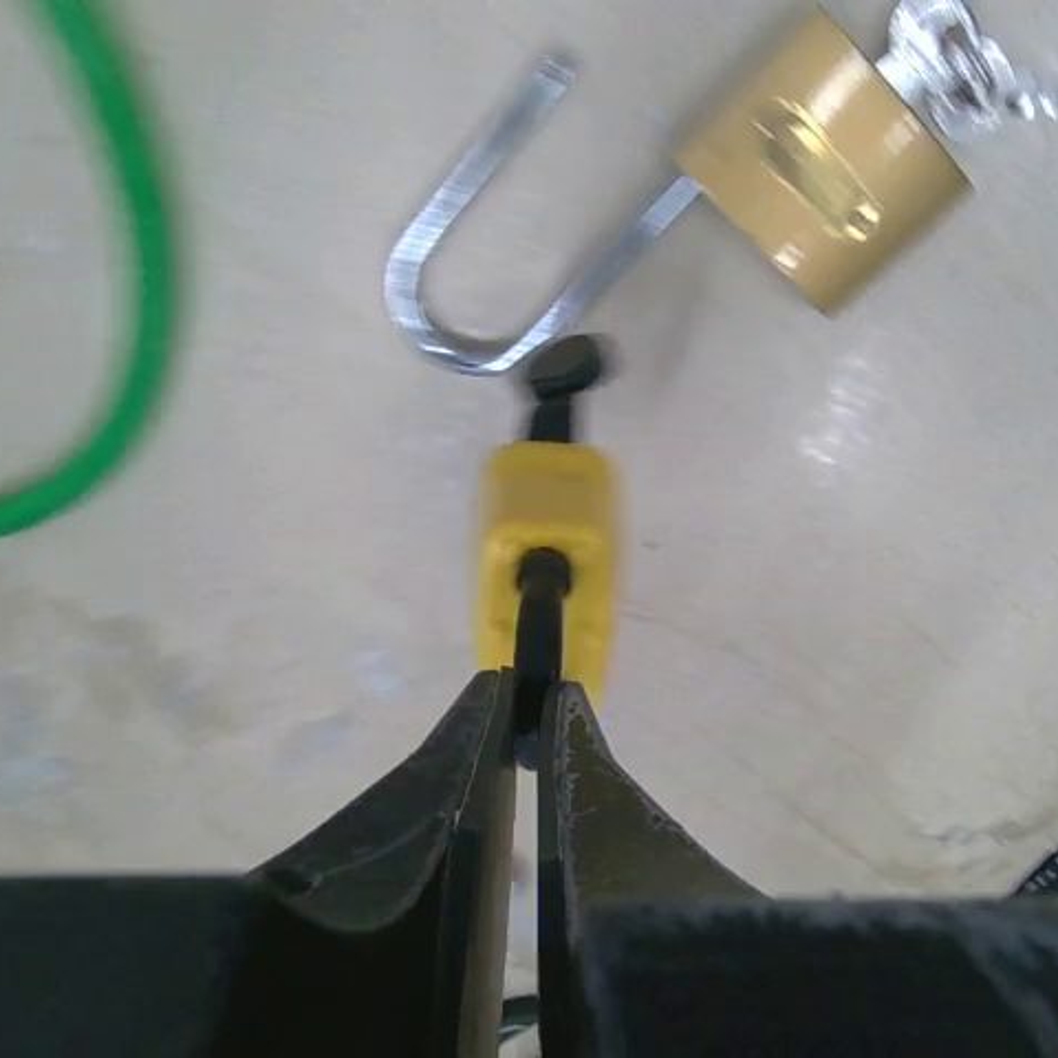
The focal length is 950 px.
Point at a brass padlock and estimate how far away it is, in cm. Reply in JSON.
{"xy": [816, 159], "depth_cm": 22.1}
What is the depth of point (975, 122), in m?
0.228
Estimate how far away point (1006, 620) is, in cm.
29.6
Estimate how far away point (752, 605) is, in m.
0.298
